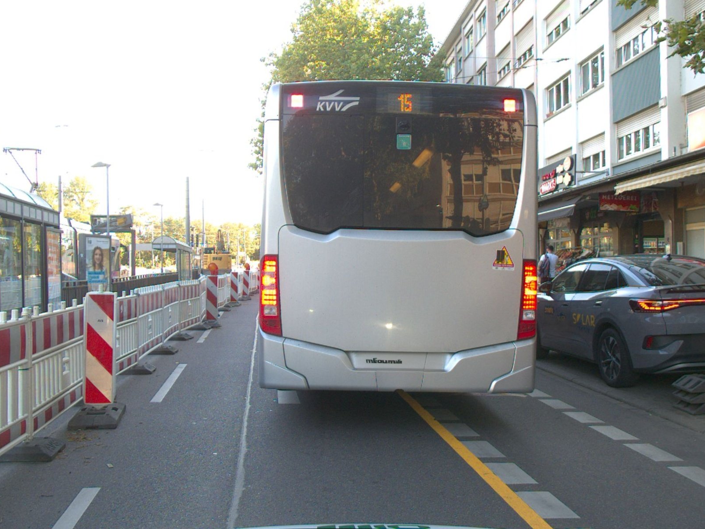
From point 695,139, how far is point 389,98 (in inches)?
451

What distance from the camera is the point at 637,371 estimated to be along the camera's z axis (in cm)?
883

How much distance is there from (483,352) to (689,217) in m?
15.6

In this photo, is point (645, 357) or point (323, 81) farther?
point (645, 357)

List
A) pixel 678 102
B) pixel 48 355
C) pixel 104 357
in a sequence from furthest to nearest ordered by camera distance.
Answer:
pixel 678 102 > pixel 104 357 > pixel 48 355

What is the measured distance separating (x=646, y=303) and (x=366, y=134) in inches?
170

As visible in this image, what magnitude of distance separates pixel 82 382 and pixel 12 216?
24.4 feet

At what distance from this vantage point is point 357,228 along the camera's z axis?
639 cm

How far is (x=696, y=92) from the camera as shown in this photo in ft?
62.6

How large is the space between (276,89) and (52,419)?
131 inches

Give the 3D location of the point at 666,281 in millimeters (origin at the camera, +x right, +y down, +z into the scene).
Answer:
(3773, 187, 8643)

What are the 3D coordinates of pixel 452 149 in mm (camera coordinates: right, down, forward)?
(874, -964, 6251)

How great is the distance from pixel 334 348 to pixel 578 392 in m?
4.05

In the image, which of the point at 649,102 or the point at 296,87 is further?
the point at 649,102

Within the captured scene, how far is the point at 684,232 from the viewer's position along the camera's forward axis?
64.5 ft

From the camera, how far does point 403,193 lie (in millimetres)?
6223

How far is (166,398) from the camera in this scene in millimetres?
7931

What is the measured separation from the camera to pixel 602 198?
67.8ft

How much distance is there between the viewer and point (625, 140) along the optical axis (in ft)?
74.0

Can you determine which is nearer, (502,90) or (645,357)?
(502,90)

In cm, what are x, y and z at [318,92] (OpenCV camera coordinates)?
(-30, -144, 622)

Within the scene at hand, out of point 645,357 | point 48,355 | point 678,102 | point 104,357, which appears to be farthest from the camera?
point 678,102

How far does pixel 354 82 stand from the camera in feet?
20.6
